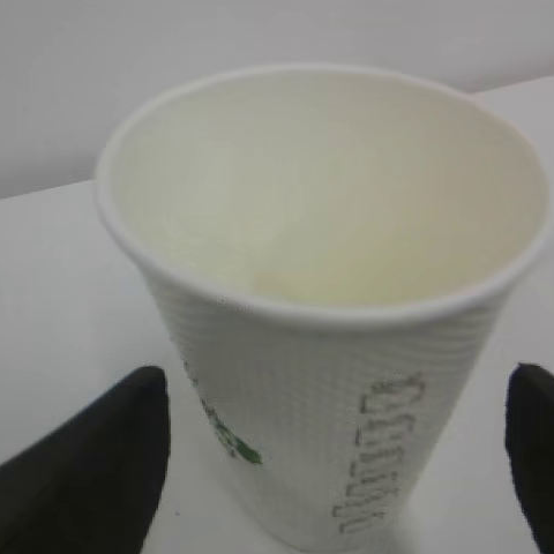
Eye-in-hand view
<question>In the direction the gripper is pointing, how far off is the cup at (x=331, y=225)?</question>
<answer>5.9 centimetres</answer>
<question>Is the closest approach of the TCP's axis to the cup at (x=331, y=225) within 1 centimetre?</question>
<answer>No</answer>
